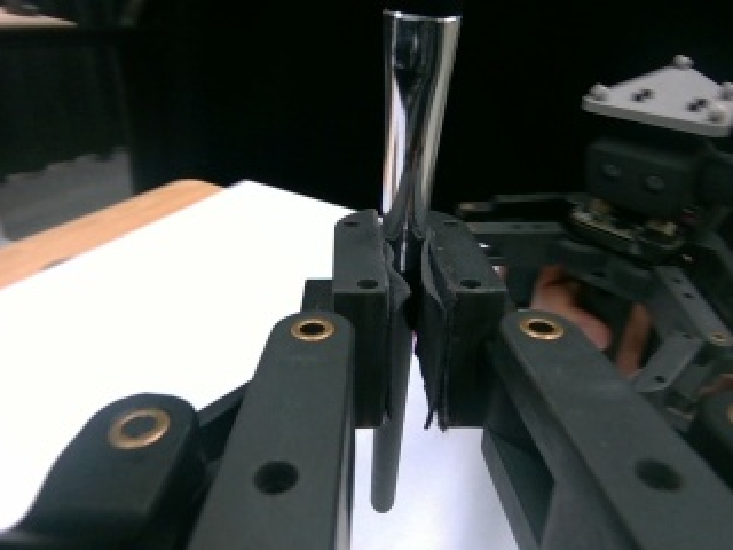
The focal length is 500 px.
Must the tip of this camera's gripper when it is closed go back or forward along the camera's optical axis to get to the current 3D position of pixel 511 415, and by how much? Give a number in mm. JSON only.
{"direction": "back", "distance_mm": 33}

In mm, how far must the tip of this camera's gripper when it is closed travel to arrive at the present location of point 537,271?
149

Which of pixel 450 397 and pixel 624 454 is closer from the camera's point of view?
pixel 624 454

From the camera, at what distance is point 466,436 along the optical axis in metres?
0.306

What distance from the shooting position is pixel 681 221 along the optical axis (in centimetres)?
21.9

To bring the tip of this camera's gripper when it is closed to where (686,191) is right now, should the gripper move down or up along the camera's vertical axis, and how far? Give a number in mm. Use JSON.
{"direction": "up", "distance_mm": 37}

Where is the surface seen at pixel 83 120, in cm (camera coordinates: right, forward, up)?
(-133.0, 231.3, 72.7)

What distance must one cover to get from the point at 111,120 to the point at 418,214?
2.782 m

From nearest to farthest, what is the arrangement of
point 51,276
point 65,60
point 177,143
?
point 51,276 < point 177,143 < point 65,60

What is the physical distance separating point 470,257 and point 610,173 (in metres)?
0.165

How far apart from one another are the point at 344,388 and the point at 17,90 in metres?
2.512

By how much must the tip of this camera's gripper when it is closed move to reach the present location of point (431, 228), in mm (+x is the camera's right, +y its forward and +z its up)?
(5, -6, 12)

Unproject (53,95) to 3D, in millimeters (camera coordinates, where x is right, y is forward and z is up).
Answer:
(-1359, 2135, 782)

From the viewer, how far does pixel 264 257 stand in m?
0.473

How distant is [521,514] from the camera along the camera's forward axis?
2.87 inches

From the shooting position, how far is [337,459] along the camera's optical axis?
0.177ft

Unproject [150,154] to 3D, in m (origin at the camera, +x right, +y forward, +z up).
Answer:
(-0.618, 1.412, 0.344)

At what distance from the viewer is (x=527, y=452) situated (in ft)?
0.254

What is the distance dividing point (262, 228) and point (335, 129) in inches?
25.58

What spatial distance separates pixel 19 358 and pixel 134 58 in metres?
1.214

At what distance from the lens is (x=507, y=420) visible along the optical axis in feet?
0.263

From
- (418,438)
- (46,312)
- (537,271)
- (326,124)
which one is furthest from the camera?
(326,124)

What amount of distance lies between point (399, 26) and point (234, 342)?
0.312 meters

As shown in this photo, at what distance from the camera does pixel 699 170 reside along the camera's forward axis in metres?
0.208

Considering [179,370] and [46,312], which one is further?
[46,312]

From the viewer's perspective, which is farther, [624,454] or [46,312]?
[46,312]

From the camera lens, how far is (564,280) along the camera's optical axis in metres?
0.247
